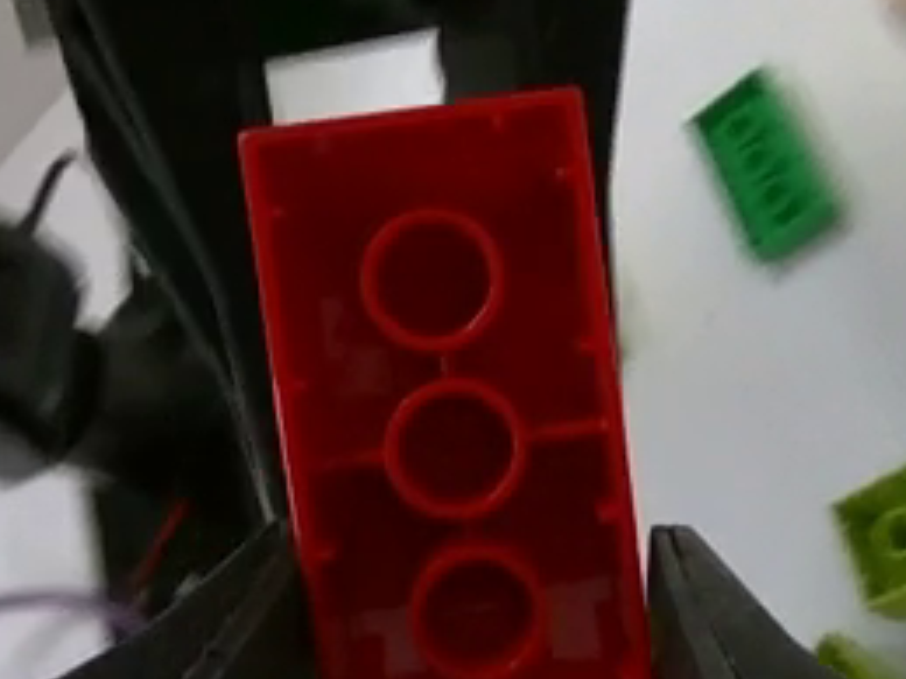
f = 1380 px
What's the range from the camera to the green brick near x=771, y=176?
about 437 mm

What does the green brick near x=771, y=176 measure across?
about 32 mm

